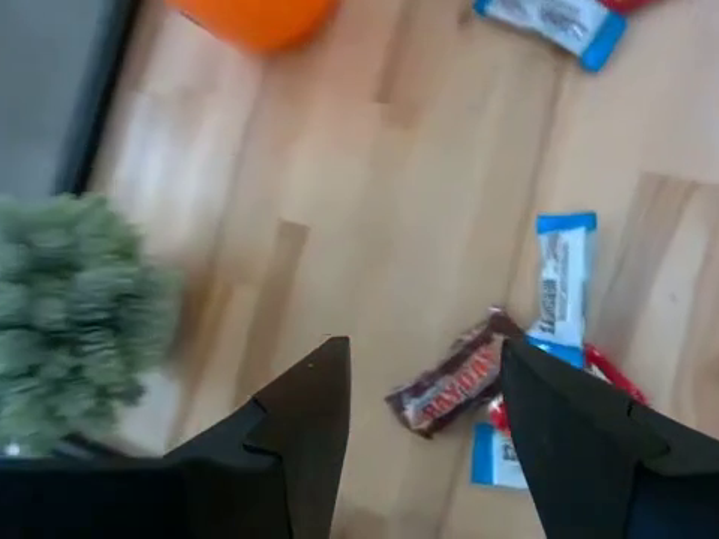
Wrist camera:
In this photo, of the brown bar near x=448, y=393 and pixel x=529, y=378, the more distant one is the brown bar near x=448, y=393.
The distance from the camera to pixel x=77, y=422 is 11 inches.
From the camera's viewpoint, the closer of pixel x=184, y=114 and pixel x=522, y=123 is pixel x=522, y=123.
Pixel x=529, y=378 and pixel x=523, y=231 sit about 9 inches from each other.
Along the camera's viewing axis, pixel x=280, y=211 is 14 inches out.
Comparing pixel x=235, y=306 with pixel x=523, y=231, the nearer to the camera is pixel x=523, y=231.
